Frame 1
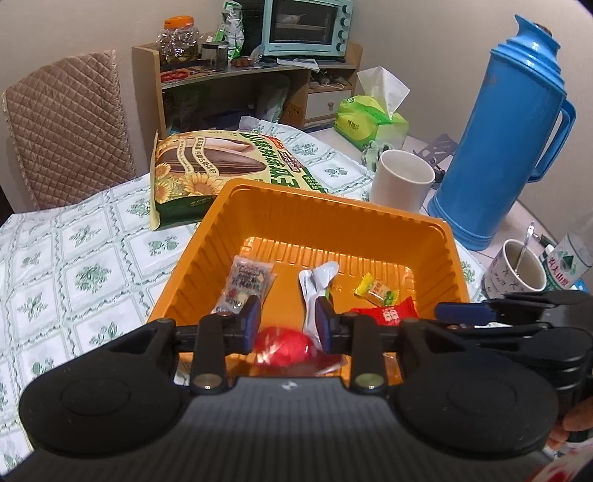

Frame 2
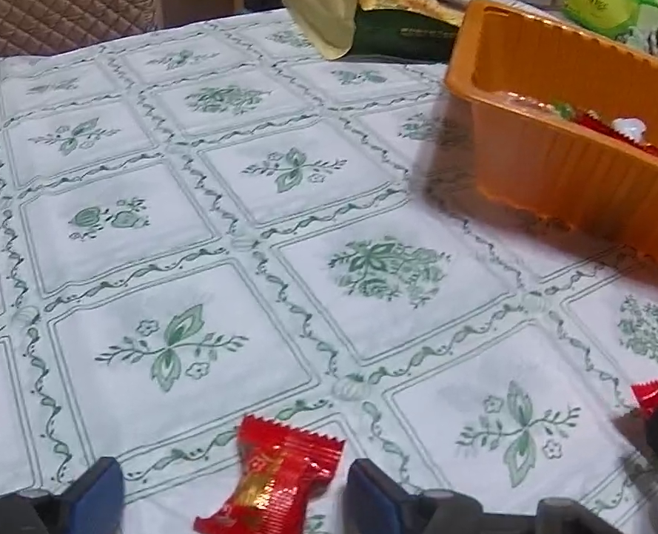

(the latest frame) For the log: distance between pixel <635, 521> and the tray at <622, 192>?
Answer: My estimate is 154 mm.
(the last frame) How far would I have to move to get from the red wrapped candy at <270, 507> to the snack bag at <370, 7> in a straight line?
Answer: About 353 mm.
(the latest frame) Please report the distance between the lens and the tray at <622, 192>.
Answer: I'd say 246 mm.
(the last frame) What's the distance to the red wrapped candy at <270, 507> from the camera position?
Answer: It's 139 mm away.
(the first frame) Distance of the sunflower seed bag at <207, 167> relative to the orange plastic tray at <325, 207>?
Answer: approx 174 mm
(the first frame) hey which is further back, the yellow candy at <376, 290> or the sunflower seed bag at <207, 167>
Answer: I'd go with the sunflower seed bag.
